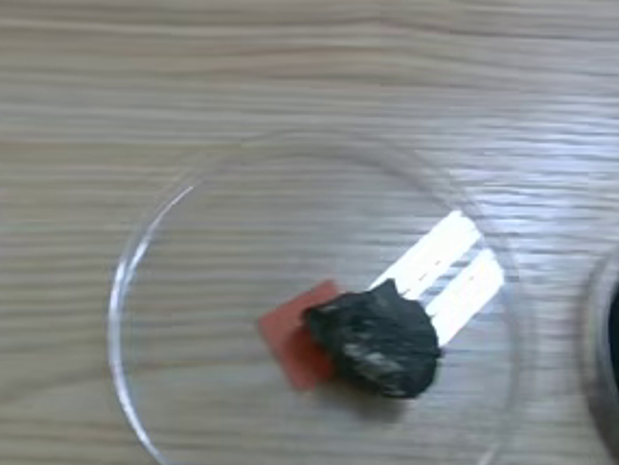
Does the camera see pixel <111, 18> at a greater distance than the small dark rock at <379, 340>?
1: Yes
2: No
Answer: 1
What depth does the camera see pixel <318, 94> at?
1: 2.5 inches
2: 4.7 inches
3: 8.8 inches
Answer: 3
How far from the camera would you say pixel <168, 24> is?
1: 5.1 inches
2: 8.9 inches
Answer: 2
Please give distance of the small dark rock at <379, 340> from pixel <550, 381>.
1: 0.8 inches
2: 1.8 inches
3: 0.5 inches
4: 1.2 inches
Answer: 2
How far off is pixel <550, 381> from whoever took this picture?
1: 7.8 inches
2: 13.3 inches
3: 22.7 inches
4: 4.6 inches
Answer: 1
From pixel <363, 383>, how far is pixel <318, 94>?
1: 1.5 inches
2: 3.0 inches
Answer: 2
